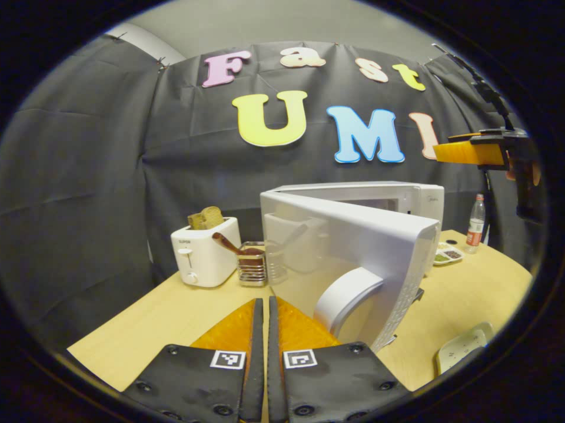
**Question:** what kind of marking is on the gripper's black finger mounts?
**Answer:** Black-and-white square fiducial tags

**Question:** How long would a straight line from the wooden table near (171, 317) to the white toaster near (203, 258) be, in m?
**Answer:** 0.189 m

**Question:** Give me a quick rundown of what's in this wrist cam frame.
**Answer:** A gripper with orange fingers points at a light wood table holding a white toaster with bread in it, a wire rack and a white microwave with its door open. A bottle and a small dish sit off to the right. Behind it all is a black curtain with colorful letters on it.

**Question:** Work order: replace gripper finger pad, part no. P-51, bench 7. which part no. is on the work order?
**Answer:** The part number is P-51.

